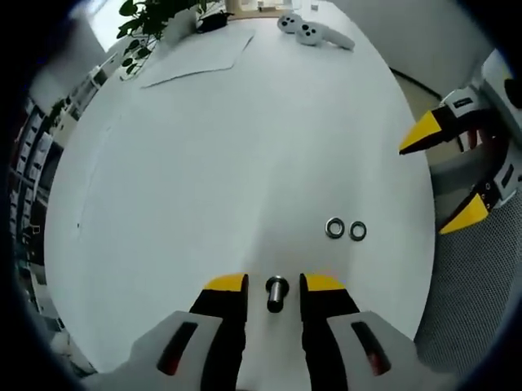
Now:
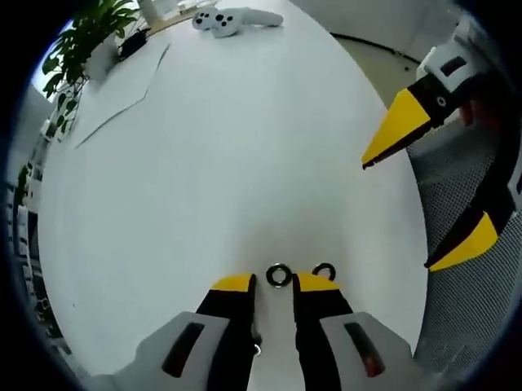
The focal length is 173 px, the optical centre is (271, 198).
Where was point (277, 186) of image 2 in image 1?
[337, 159]
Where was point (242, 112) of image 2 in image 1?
[319, 105]
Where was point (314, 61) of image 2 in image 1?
[374, 87]
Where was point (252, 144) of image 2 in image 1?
[324, 127]
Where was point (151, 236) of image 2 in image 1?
[219, 168]
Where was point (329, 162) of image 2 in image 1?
[374, 156]
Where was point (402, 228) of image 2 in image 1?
[417, 221]
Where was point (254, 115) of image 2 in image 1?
[327, 109]
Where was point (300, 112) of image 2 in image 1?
[359, 118]
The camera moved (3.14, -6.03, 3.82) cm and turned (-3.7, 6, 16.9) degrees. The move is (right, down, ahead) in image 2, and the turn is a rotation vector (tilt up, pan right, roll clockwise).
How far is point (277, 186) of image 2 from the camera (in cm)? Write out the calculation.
In image 1: (337, 159)
Lens distortion: too large to triangulate
Depth by eye ≈ 13.9 cm
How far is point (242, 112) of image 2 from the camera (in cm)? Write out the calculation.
In image 1: (319, 105)
Lens distortion: too large to triangulate
Depth by eye ≈ 15.6 cm
